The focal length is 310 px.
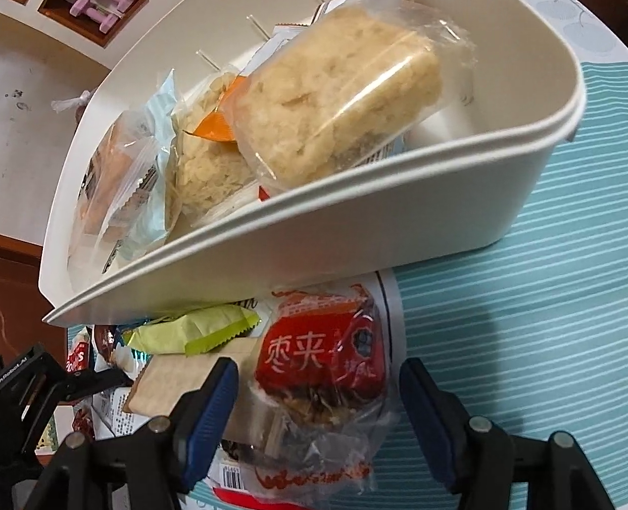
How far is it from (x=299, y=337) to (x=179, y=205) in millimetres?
124

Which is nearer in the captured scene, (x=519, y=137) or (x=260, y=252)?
(x=519, y=137)

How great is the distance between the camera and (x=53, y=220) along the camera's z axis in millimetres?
192

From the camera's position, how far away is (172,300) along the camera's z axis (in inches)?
4.96

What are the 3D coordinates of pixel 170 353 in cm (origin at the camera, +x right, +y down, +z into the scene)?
(-7.9, 5.2, 15.0)

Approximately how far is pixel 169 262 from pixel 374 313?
76mm

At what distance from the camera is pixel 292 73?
0.092 m

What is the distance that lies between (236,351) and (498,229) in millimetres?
122

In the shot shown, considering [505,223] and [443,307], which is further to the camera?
[443,307]

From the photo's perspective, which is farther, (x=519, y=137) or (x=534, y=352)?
(x=534, y=352)

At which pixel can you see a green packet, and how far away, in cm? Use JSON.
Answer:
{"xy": [196, 332], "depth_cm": 14.0}

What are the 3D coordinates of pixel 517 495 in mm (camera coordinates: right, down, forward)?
(87, 100, 80)

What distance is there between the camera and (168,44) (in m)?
0.212

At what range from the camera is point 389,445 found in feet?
0.370

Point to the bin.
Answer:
(367, 247)

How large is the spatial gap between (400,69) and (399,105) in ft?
0.036

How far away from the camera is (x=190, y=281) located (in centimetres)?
9.6

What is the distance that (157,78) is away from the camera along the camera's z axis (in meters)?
0.245

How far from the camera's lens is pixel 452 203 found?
0.199ft

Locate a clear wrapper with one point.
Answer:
[322, 378]
